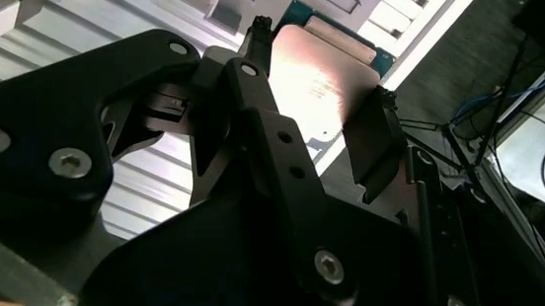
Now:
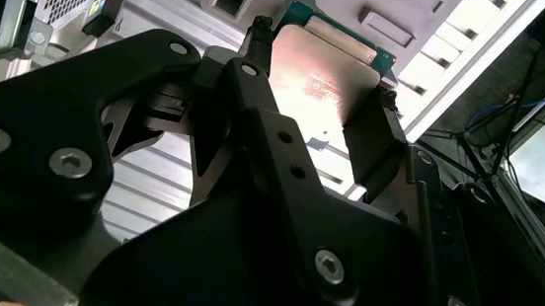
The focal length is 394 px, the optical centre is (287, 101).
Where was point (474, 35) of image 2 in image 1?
[425, 2]
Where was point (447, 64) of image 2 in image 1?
[399, 34]
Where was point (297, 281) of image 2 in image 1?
on the gripper
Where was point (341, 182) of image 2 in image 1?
hidden
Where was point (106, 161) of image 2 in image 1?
on the gripper
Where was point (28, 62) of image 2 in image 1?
out of view
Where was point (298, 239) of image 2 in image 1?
on the gripper
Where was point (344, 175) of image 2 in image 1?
hidden
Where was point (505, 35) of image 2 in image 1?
[456, 2]
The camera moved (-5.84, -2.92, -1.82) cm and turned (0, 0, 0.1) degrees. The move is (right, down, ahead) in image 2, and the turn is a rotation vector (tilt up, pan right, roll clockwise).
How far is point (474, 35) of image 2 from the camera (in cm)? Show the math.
In image 1: (425, 2)
Lens distortion: small
With the camera's turn undone = (425, 2) rotated by (0, 0, -0.1) degrees = (425, 2)
Disparity in x = 425 - 474 = -49 px
Pixels from centre = 425 - 287 = 138 px
Depth = (focal length × move right - pixels from centre × move ahead) / disparity = (394 × (-5.84) - 138 × (-1.82)) / (-49) = (-2300.96 - (-251.16)) / (-49) = -2049.8 / (-49) = 41.8 cm
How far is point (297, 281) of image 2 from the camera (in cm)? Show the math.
In image 1: it moves with the camera, so can't triangulate
Estimated depth ≈ 5.9 cm
